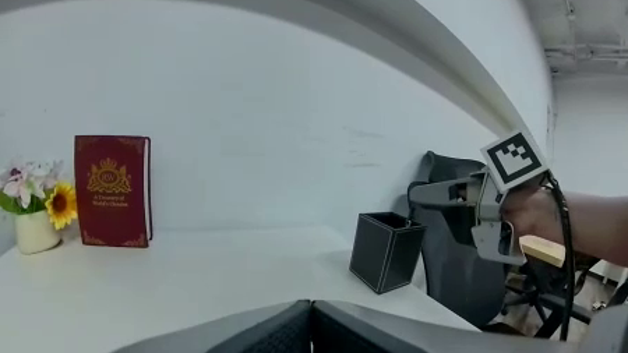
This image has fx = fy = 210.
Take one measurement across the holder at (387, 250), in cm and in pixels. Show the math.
Physical span ≈ 11.4 cm
Opposite edges: (354, 247), (417, 258)
Apparent span = √((417 - 354)² + (258 - 247)²) = 64 px
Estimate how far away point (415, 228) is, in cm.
32.5
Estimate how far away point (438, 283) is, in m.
0.63
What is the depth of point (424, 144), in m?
0.80
